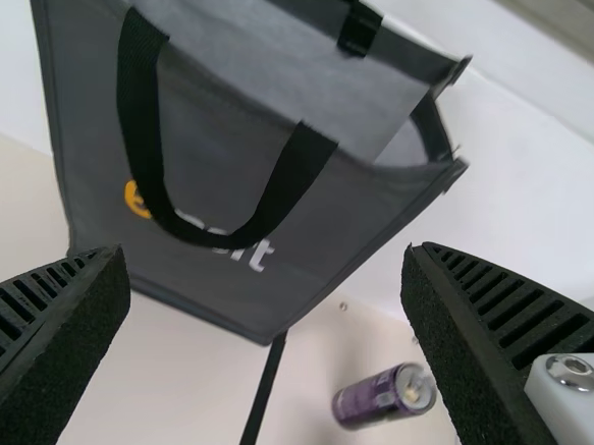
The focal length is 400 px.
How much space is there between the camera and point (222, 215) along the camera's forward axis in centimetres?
33.9

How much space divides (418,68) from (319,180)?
5.34 inches

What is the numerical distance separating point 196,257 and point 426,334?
355 mm

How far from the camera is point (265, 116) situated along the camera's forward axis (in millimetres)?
241

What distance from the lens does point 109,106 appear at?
0.985ft

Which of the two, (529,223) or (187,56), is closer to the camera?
(187,56)

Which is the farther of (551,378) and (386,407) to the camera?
(386,407)

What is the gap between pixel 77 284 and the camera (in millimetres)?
93

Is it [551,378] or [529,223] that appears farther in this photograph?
[529,223]

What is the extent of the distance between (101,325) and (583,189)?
0.463 meters

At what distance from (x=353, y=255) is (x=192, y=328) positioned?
11.22 inches

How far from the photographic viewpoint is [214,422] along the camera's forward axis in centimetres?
48.2

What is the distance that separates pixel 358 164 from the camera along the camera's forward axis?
0.269m

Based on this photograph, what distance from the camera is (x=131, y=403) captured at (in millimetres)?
457

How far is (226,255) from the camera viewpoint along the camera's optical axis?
0.404m

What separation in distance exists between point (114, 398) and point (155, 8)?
415 mm

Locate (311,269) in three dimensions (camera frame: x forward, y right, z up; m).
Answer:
(0.386, 0.014, -0.045)

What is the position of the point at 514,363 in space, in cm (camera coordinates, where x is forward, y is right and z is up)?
(7.0, 3.9, -2.5)

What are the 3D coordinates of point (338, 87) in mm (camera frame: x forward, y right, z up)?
(368, 38, 124)

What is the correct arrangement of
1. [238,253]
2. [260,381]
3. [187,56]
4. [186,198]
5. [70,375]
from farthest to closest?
[260,381]
[238,253]
[186,198]
[187,56]
[70,375]

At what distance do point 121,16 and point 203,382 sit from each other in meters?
0.420

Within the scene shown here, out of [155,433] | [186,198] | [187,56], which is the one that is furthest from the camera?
[155,433]

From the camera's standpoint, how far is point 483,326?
3.09 inches
